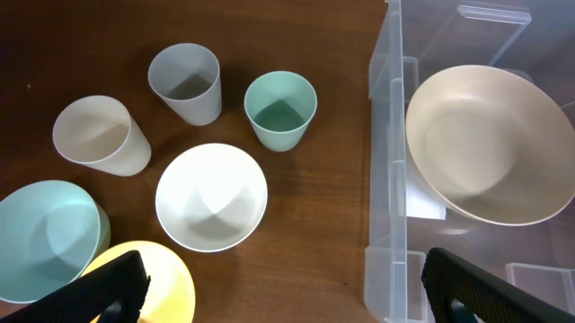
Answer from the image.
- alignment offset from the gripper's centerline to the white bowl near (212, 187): left 9.4 cm / down 11.5 cm
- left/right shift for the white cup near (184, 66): left 12.8 cm
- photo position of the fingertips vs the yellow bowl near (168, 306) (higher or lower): higher
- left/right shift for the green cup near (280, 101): left 1.0 cm
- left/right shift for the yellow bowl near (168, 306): left 13.2 cm
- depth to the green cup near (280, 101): 37.4 cm
